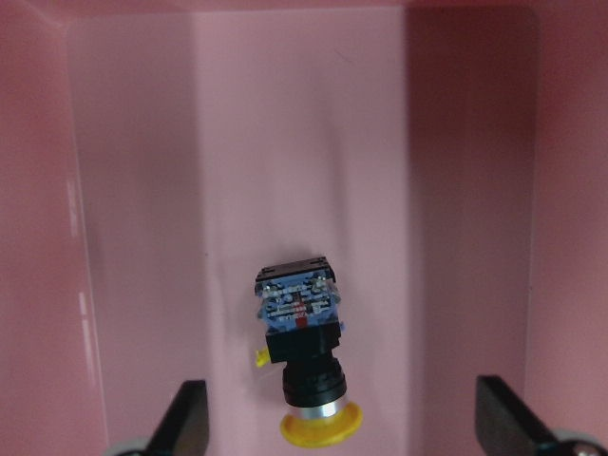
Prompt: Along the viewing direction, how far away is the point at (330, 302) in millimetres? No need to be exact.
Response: 189mm.

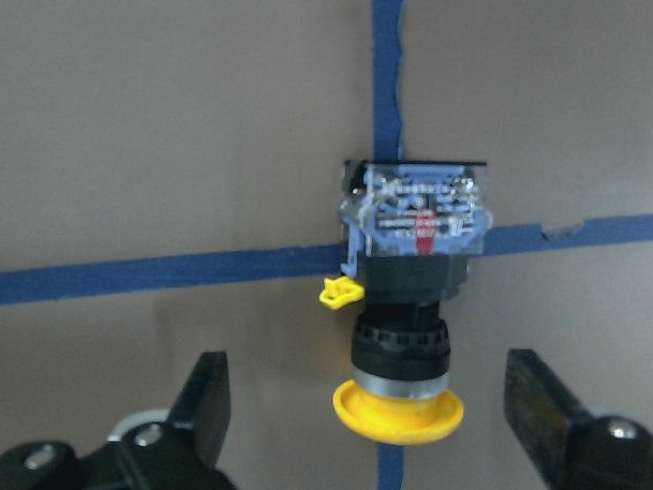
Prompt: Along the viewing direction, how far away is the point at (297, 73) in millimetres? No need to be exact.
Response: 144mm.

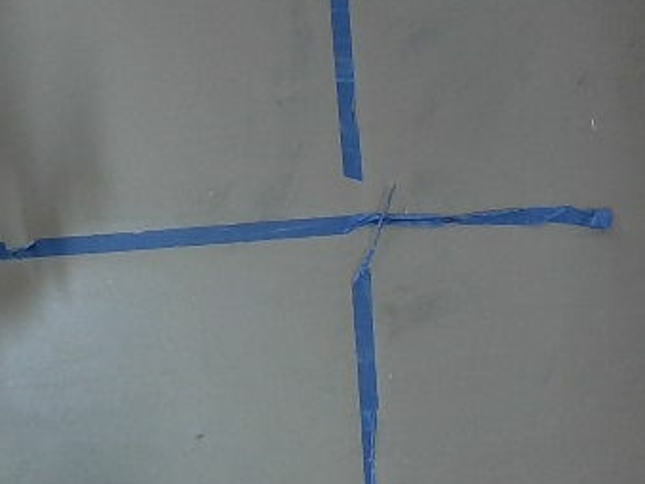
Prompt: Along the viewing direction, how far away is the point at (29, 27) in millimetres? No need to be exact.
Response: 457mm.

